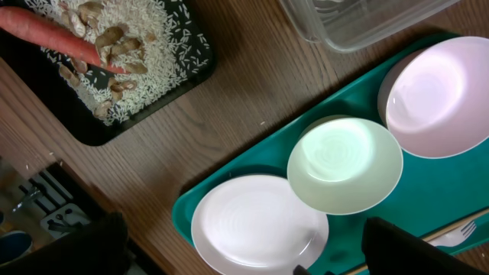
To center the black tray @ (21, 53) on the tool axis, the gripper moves 24.8 cm left and 3.6 cm up.
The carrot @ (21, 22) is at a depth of 24.7 cm.
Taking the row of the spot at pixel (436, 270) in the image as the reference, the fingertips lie above it.
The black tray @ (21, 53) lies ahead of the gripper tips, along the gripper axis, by 21.4 cm.
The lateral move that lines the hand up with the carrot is 22.5 cm left.
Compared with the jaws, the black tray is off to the left.
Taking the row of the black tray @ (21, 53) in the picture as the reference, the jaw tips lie below it.
